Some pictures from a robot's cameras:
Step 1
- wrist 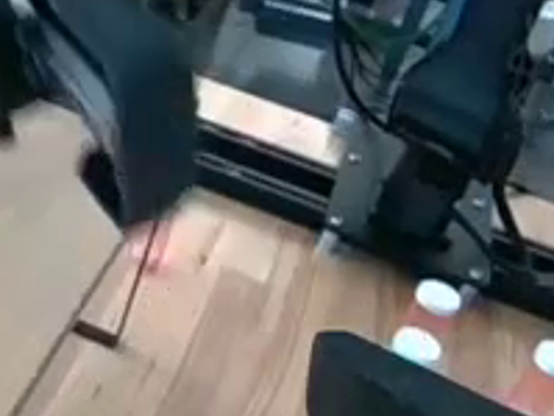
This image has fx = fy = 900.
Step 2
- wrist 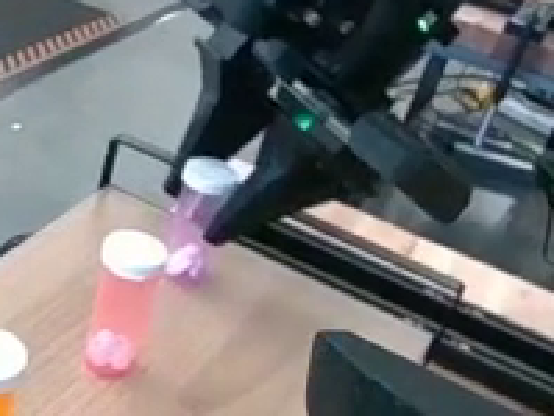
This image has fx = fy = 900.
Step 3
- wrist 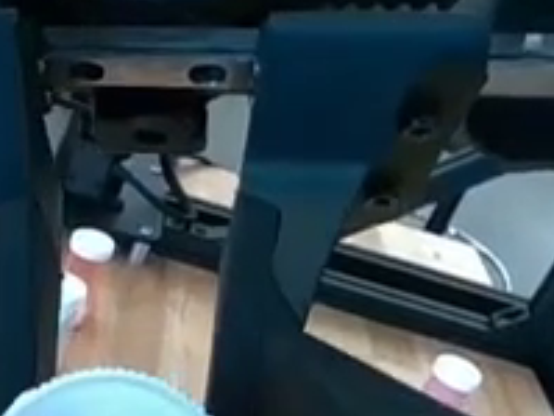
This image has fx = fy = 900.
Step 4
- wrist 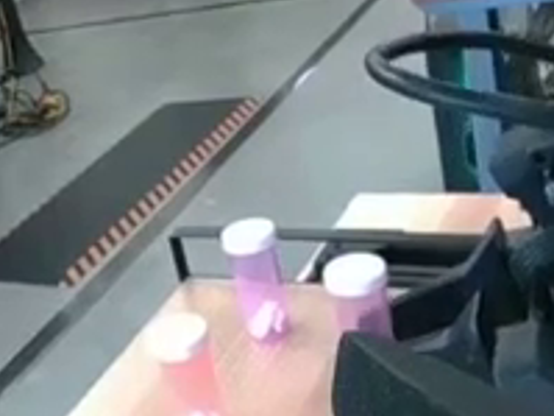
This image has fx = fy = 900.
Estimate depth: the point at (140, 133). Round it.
3.81 metres

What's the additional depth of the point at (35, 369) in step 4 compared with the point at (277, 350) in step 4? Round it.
1.85 metres

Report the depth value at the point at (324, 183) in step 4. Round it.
3.03 metres

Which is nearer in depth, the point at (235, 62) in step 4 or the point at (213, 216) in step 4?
the point at (213, 216) in step 4

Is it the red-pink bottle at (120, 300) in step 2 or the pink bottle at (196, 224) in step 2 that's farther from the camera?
the pink bottle

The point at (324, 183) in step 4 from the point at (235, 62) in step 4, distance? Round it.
1.55 metres

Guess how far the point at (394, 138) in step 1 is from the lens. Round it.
0.77 metres

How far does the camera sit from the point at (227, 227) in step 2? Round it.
0.46 metres

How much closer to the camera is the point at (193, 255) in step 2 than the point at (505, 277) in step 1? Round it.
0.27 metres

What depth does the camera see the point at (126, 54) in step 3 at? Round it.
0.15 metres

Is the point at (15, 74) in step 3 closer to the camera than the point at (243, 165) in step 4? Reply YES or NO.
YES

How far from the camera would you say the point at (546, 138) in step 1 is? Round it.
2.90 metres

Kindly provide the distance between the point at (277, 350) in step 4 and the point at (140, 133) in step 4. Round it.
3.41 metres

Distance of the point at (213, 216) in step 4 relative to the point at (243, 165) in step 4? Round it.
0.36 metres

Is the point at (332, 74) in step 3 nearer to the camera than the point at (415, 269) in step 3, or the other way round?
the point at (332, 74) in step 3

